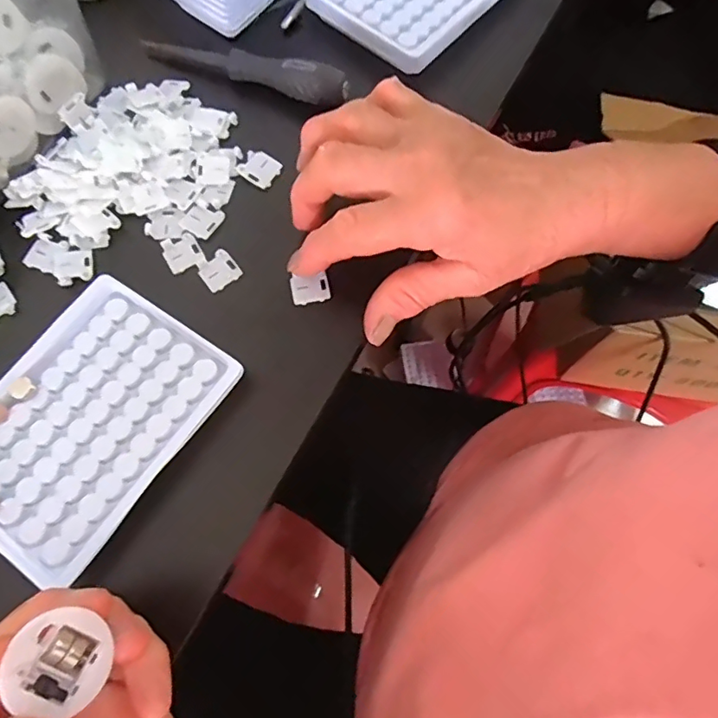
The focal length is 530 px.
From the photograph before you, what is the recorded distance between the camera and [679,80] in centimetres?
68.1

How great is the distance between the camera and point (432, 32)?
33.6cm

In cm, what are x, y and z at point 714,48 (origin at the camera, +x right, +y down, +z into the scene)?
(41.8, -36.5, 62.4)

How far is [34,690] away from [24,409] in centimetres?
13.9

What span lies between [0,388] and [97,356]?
4.7 cm

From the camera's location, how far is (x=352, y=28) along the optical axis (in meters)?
0.34

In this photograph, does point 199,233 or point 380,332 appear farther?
point 199,233

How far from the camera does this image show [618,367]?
534mm

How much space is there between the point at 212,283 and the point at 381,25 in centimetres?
20.1

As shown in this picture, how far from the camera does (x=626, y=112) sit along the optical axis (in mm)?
563

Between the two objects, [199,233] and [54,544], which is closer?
[54,544]

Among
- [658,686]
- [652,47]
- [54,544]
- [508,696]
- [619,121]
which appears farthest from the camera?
[652,47]

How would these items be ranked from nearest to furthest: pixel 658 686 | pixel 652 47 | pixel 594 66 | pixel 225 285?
pixel 658 686 < pixel 225 285 < pixel 652 47 < pixel 594 66

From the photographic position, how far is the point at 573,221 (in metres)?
0.25

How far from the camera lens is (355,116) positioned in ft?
0.84

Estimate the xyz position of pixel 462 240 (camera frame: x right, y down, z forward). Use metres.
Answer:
(0.047, -0.054, 0.242)

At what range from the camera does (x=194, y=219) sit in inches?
12.13

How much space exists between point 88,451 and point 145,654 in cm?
10.3

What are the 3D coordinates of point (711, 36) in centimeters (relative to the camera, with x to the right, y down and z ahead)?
(41.1, -37.6, 61.8)

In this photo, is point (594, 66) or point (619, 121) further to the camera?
point (594, 66)

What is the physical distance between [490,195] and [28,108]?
26.3 centimetres

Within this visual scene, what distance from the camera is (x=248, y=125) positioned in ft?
1.10

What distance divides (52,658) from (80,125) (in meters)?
0.29
